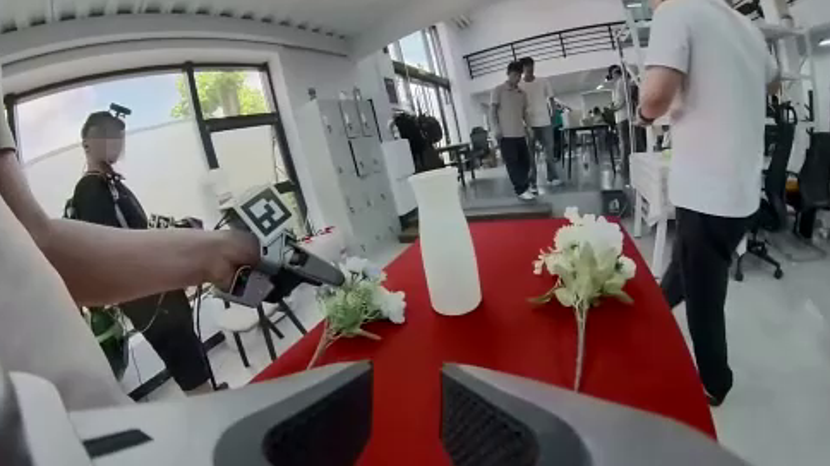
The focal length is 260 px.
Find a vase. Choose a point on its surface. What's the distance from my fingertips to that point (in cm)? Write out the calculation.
Where the fingertips would meet: pixel (395, 362), depth ≈ 10.7 cm
Vase: pixel (446, 238), depth ≈ 39.3 cm
Forward = object depth − fingertip depth = 39.3 − 10.7 = 28.6 cm
Right of the fingertips ≈ 6.0 cm
Down from the fingertips ≈ -5.5 cm
Total distance = √(forward² + right² + down²) = √(28.6² + 6.0² + (-5.5)²) = 29.7 cm
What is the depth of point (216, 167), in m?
2.157
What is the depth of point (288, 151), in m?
2.860
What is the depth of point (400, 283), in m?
0.589
